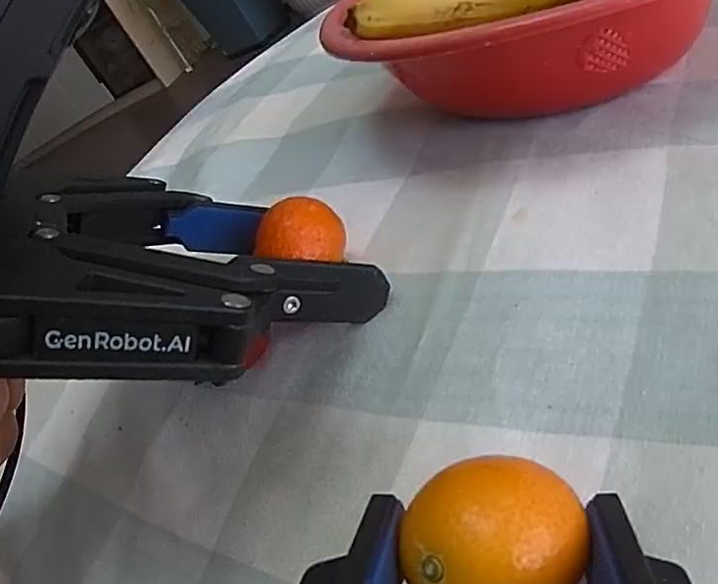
Estimate the camera's range to the point at 260,458. Answer in centimetres. Reply in plain English.
Answer:
I'd say 18.2 cm.
Guess how far the point at 87,388 is from the lens. Answer in centimetres. Reply in plain English.
Answer:
I'd say 26.9 cm.
From the camera's point of view, is the point at 545,168 or the point at 522,33 farther away? Reply in plain English.
Answer:
The point at 545,168 lies farther out.
How far does the point at 144,44 sit from the point at 385,226 in centimetres? Reply in plain English.
Answer:
I'd say 311.3 cm.
